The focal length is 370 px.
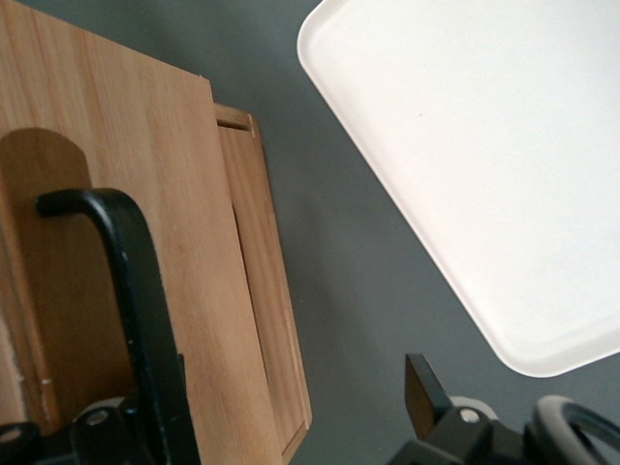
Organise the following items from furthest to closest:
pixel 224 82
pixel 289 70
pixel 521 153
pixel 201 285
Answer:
pixel 224 82, pixel 289 70, pixel 521 153, pixel 201 285

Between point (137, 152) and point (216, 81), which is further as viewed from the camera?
point (216, 81)

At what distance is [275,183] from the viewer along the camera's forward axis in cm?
40.0

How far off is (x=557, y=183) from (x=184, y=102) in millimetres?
288

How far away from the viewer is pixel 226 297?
22.2cm

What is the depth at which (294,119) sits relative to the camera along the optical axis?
38.0 cm

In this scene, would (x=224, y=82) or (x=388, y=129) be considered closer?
(x=388, y=129)

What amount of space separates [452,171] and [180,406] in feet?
0.947

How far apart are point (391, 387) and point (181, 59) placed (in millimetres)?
425

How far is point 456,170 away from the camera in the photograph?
0.327 meters

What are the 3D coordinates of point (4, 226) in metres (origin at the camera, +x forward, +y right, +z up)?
(0.122, -0.102, 0.002)

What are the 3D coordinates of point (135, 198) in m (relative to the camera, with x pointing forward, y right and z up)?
(0.173, -0.084, 0.016)

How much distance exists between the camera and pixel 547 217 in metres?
0.306

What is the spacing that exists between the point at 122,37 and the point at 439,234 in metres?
0.429

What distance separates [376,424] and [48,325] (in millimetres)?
357

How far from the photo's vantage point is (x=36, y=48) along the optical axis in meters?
0.145

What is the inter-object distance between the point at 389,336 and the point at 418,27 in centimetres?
28.9

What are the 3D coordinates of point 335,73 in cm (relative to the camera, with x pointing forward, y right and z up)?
(35.4, 2.0, 15.2)

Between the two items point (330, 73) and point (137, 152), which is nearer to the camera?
point (137, 152)

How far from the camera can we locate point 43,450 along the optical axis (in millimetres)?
95

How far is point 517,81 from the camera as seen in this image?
300 millimetres

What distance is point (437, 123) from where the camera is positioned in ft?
1.075

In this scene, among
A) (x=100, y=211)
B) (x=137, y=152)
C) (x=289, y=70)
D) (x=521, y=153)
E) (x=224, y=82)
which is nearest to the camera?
(x=100, y=211)
